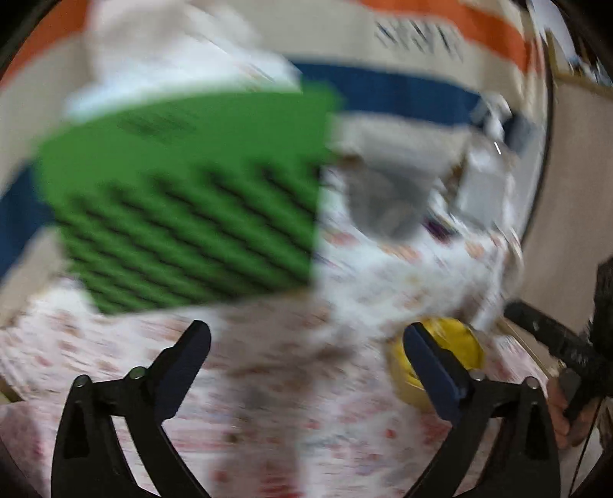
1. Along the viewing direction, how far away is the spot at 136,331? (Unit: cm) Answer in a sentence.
The depth is 16.7cm.
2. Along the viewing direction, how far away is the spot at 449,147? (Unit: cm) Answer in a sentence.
The depth is 24.5cm.
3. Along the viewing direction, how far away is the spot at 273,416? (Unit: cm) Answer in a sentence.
The depth is 20.8cm.
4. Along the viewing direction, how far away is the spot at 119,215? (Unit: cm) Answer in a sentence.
The depth is 9.6cm.
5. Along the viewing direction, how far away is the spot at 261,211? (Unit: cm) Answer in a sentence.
The depth is 12.5cm.
